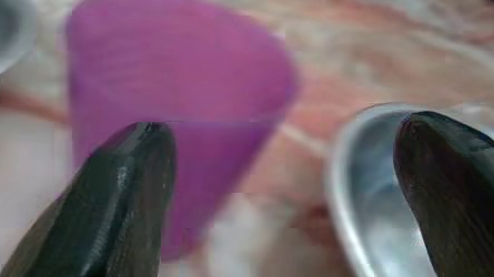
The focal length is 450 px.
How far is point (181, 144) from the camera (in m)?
0.11
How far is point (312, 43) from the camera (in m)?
0.37
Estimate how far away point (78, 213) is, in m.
0.06
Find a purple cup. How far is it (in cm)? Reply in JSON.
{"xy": [225, 60], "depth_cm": 16.3}
